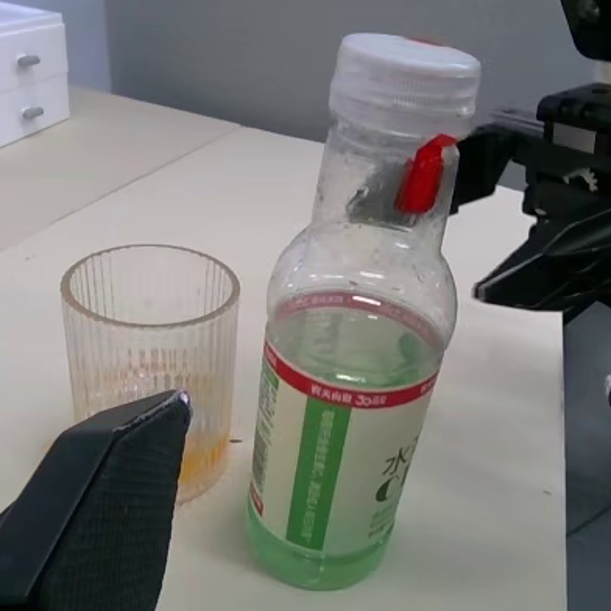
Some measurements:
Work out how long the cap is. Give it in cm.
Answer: 3.8cm
